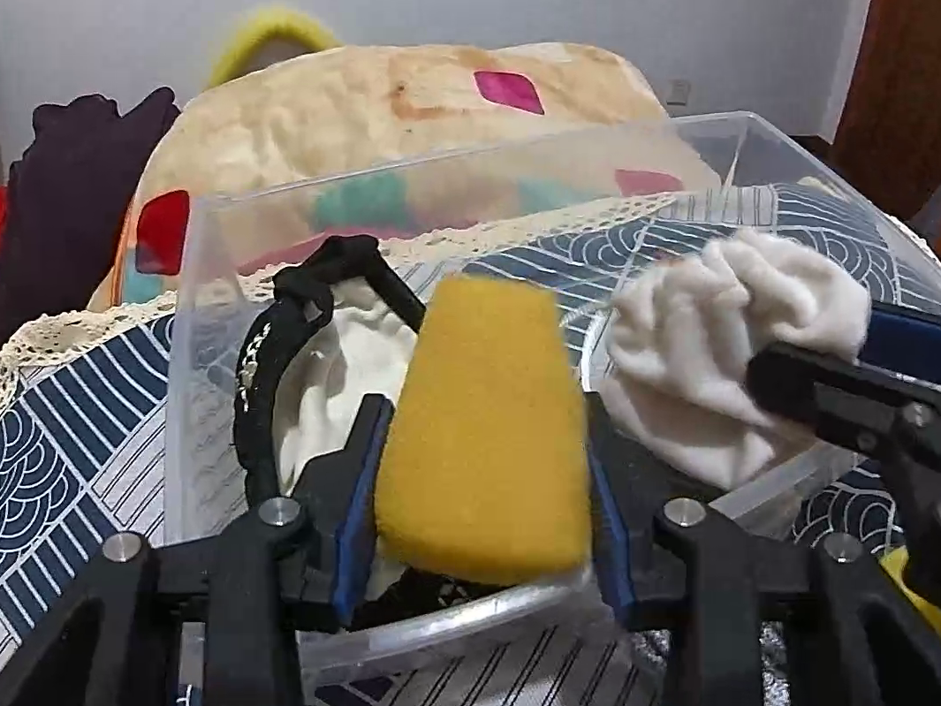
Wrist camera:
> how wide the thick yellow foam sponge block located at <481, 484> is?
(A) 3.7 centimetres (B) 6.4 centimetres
(A) 3.7 centimetres
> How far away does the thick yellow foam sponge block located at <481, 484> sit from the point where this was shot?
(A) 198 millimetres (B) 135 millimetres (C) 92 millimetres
(C) 92 millimetres
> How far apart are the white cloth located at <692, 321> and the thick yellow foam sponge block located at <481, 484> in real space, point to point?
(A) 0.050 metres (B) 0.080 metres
(B) 0.080 metres
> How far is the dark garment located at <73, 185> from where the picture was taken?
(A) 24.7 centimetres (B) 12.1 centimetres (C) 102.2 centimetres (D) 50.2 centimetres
(D) 50.2 centimetres
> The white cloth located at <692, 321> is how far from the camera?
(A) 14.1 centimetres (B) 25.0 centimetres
(A) 14.1 centimetres
